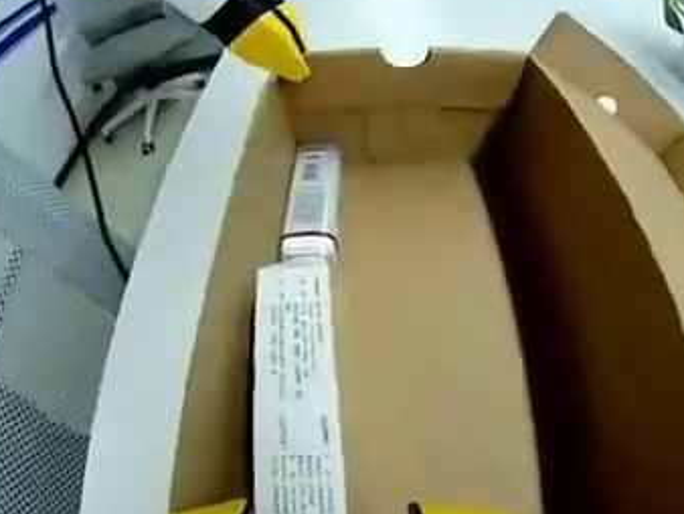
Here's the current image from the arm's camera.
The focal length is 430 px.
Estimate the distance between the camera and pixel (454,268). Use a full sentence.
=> The photo places pixel (454,268) at a depth of 23.2 cm.
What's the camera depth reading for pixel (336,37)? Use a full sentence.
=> The distance between the lens and pixel (336,37) is 46.4 cm.
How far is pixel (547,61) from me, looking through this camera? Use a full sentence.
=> Seen from the camera, pixel (547,61) lies at a depth of 22.4 cm.
